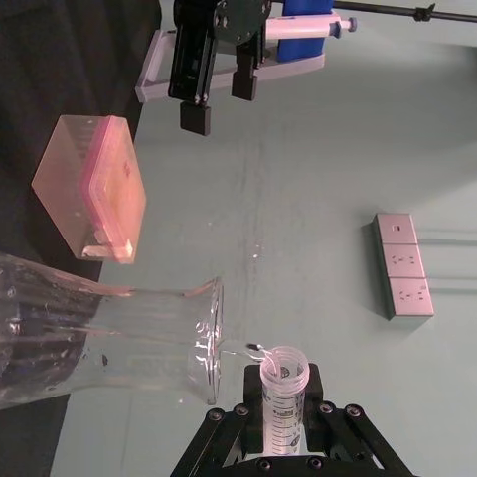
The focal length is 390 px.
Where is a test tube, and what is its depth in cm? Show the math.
Pixel: (283, 383)
Endpoints: (262, 400), (303, 400)
Span in the image = 303 - 262 = 41 px
Real span ≈ 1.5 cm
Depth = focal length * real span / span in the image = 390 * 1.5 / 41 = 14.3 cm
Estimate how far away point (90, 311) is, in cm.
13.3
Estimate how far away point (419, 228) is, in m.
0.942
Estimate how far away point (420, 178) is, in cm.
102.3
